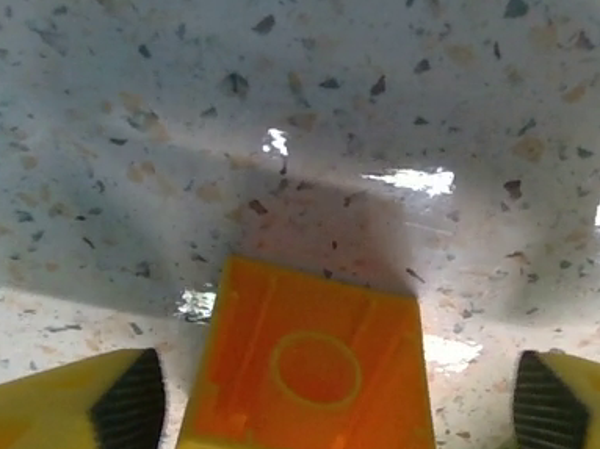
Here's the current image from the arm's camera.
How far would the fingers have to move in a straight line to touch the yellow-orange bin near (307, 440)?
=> 0.022 metres
